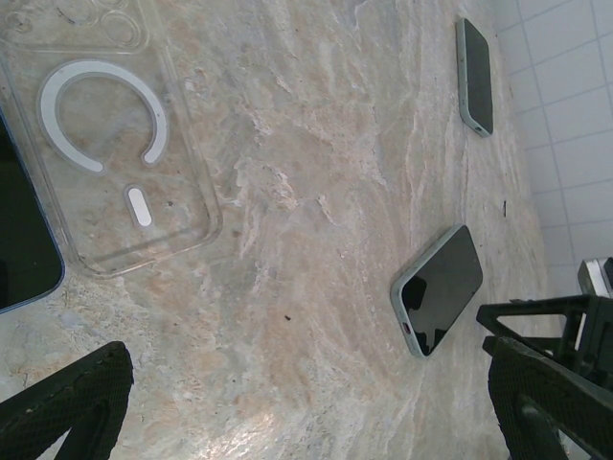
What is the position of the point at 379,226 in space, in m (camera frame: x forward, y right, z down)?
(0.317, 0.063, -0.004)

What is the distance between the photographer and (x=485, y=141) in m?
0.499

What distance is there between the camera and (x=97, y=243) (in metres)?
0.172

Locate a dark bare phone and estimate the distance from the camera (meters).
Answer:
(18, 240), 0.146 meters

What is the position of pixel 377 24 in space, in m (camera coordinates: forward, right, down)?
(0.359, 0.070, -0.199)

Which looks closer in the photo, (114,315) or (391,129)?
(114,315)

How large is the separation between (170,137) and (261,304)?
109 mm

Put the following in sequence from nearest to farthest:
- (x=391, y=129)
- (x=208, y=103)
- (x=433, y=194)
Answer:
(x=208, y=103), (x=391, y=129), (x=433, y=194)

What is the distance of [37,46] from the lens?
16.6 centimetres

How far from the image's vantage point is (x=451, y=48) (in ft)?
1.533

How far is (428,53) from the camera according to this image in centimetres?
42.2

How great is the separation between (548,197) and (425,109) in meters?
0.401

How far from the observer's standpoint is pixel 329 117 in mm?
294

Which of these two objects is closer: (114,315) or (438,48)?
(114,315)

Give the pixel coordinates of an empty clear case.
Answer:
(114,144)

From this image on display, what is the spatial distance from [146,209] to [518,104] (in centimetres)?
69.2

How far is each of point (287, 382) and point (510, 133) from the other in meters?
0.529

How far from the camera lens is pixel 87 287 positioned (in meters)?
0.167

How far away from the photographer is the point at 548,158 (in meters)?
0.645
